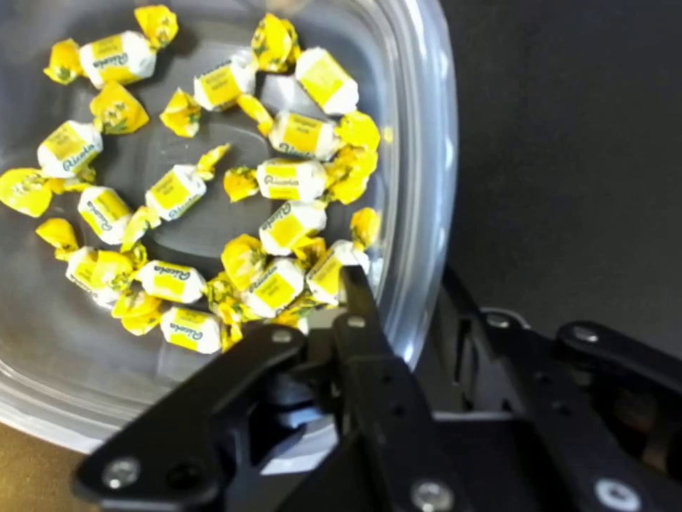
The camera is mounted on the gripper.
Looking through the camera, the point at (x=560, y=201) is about 20.7 cm away.
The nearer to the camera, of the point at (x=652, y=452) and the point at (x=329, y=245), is the point at (x=652, y=452).
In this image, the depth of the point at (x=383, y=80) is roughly 18.0 cm.
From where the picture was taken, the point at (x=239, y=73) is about 19.2 cm away.
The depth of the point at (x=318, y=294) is 19.1 cm.
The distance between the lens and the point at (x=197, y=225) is 21.1 cm.
